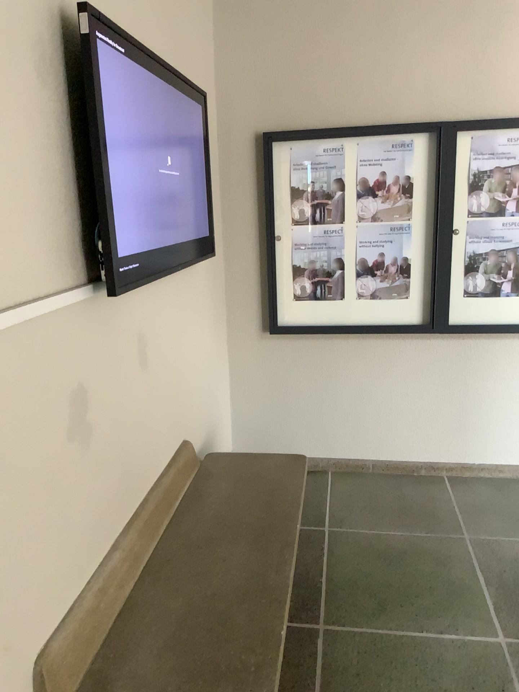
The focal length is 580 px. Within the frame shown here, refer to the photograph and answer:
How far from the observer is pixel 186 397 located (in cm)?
264

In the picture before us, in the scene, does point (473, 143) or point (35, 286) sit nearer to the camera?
point (35, 286)

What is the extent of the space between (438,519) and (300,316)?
1.33m

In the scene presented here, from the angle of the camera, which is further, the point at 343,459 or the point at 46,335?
the point at 343,459

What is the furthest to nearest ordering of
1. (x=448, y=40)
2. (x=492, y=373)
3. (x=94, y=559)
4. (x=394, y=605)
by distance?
(x=492, y=373) > (x=448, y=40) > (x=394, y=605) > (x=94, y=559)

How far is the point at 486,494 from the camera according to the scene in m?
3.17

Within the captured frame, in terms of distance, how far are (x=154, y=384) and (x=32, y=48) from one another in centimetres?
123

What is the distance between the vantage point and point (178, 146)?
222 cm

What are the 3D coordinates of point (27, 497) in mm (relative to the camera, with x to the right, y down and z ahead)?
(-528, 363, 1315)

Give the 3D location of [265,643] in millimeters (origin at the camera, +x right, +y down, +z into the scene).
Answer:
(18, 822, 1554)

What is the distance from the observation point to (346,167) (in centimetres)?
316

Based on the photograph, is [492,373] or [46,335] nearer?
[46,335]

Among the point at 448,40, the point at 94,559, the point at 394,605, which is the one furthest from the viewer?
the point at 448,40

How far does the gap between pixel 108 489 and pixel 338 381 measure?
76.3 inches

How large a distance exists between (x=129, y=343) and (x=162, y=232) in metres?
0.40

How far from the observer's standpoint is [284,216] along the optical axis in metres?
3.25

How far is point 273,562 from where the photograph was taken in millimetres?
1914

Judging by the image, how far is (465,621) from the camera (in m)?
2.25

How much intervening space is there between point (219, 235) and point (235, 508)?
169 cm

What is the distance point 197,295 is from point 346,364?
3.56 feet

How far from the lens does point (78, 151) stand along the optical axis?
4.85 ft

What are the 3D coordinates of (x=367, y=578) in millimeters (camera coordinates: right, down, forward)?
(476, 1045, 2510)

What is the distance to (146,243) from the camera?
1.87 metres
